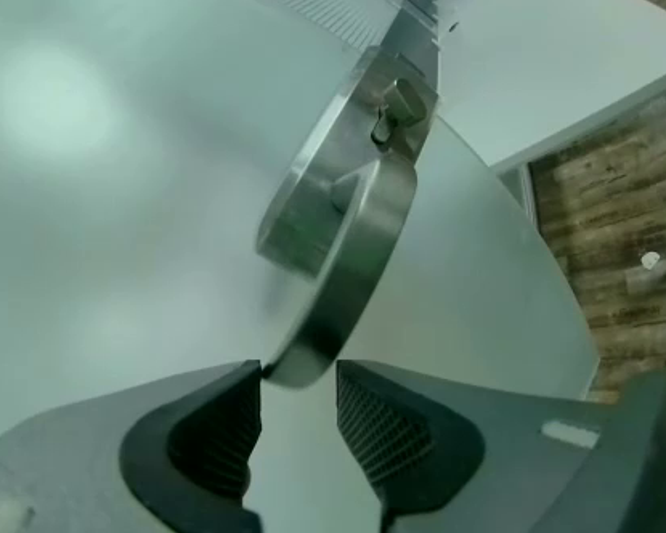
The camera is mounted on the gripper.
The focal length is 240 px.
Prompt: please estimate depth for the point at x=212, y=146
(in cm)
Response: 30.2 cm

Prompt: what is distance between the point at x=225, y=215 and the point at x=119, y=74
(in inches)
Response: 12.1 in

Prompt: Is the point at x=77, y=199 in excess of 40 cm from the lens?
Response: no

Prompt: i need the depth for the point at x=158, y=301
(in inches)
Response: 9.7 in

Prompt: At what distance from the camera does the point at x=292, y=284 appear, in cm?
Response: 34.3 cm

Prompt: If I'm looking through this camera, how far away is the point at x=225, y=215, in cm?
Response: 30.4 cm

